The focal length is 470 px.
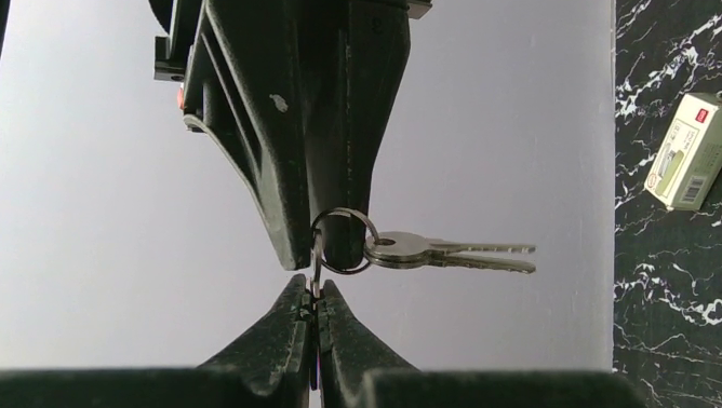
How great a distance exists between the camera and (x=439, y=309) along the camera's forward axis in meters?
0.681

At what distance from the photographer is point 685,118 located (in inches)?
20.73

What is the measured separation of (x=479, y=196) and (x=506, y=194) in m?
0.040

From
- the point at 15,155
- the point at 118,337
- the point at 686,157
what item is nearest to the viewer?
the point at 686,157

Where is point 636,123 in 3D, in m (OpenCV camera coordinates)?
(0.374, -0.109, 0.673)

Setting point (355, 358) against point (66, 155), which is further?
point (66, 155)

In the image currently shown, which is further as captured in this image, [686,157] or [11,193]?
[11,193]

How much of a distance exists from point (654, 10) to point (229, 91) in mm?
718

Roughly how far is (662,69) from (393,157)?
36.0 centimetres

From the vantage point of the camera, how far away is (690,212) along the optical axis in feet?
1.807

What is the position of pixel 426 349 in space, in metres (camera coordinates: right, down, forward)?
(0.093, 0.208, 0.669)

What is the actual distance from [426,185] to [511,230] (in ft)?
0.464

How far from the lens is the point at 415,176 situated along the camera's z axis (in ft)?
2.370

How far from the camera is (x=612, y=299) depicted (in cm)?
67.3

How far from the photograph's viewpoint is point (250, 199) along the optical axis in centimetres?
70.6

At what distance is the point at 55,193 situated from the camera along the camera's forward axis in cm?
69.5

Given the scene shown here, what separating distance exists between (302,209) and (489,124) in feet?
2.189

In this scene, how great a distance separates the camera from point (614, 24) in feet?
2.502

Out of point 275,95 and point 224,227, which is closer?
point 275,95

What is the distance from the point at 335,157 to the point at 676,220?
0.572 meters

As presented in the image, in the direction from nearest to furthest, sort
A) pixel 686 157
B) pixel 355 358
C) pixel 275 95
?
1. pixel 355 358
2. pixel 275 95
3. pixel 686 157

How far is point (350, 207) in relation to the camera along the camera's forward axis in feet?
0.428

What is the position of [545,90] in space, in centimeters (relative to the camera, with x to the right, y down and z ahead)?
(28.4, -17.6, 75.9)
